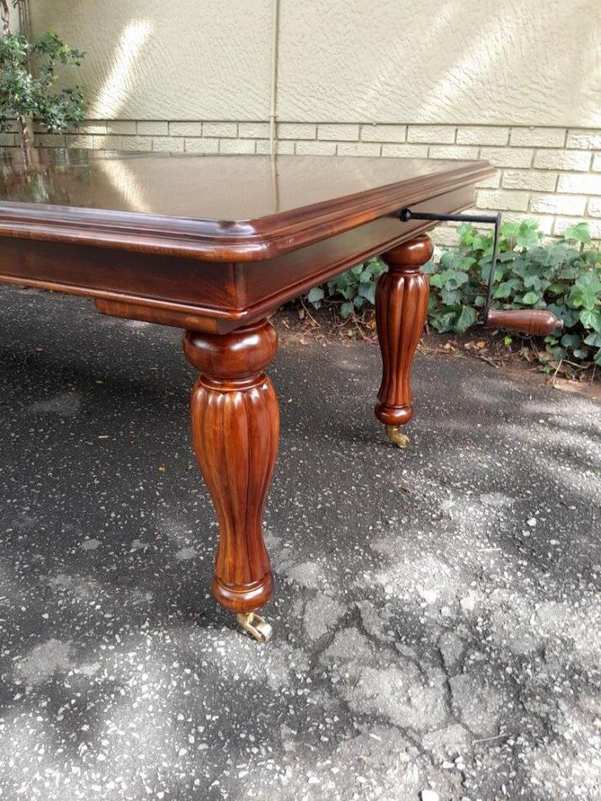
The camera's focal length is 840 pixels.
<question>What's the actual width across the turned table leg at pixel (238, 458)? Report lengths in m.</question>
<answer>approximately 0.15 meters</answer>
<question>Estimate the camera's range to the turned table leg at pixel (238, 458). Report lengths in m.</question>
<answer>approximately 1.61 meters</answer>
<question>What's the real length of the turned table leg at pixel (238, 458), longest dimension? Report lengths in m.</question>
<answer>approximately 0.59 meters</answer>
